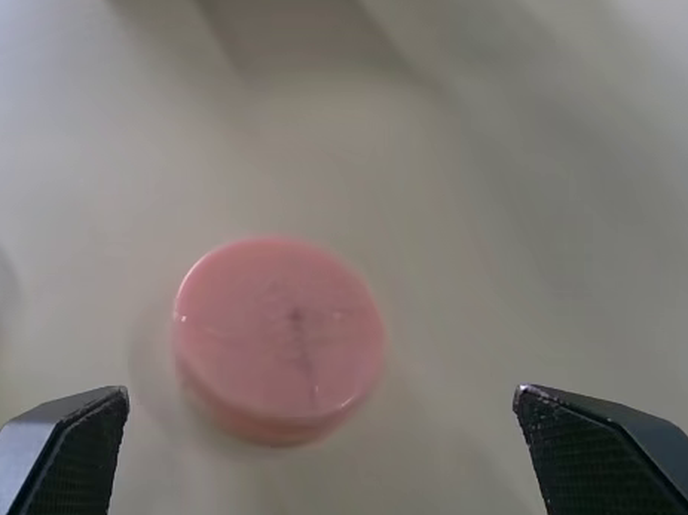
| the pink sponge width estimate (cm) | 5.3 |
